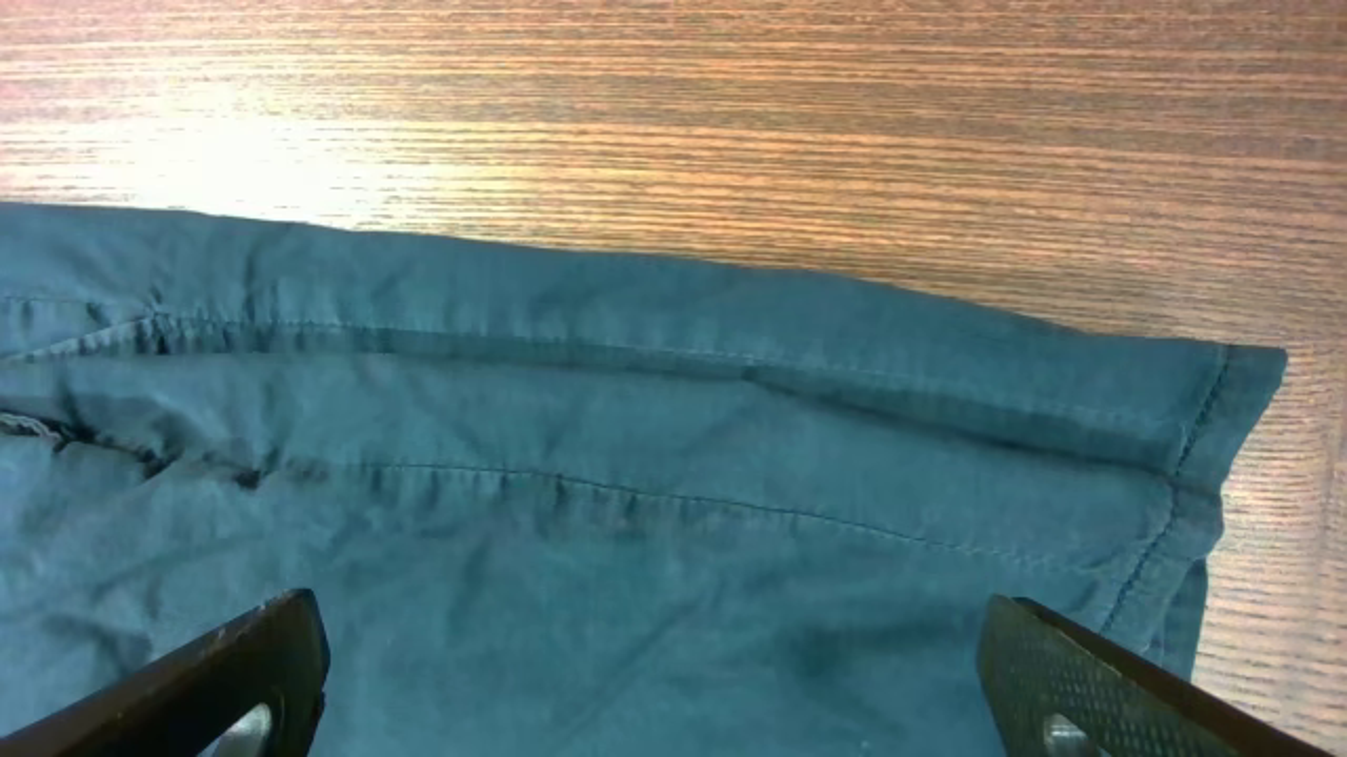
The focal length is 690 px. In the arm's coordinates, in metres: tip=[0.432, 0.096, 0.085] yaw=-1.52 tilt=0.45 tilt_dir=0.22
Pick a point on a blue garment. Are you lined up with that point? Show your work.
Blue garment: at (653, 490)
Going straight down, the gripper lands at: (694, 512)
Gap right in the image ~ -0.011 m
Gap up in the image ~ 0.006 m
Image right, in the arm's axes = (cos(yaw), sin(yaw)) = (cos(-1.52), sin(-1.52)) = (0.051, -0.999)
Image up, in the arm's axes = (-sin(yaw), cos(yaw)) = (0.999, 0.051)
Move = gap right * image right + gap up * image up = -0.011 * (0.051, -0.999) + 0.006 * (0.999, 0.051) = (0.005, 0.011) m
New position = tip + move = (0.432, 0.096) + (0.005, 0.011) = (0.437, 0.107) m
Length of the move = sqrt(0.005**2 + 0.011**2) = 0.012 m
Lined up (within 0.02 m)? 0.012 < 0.02, so yes
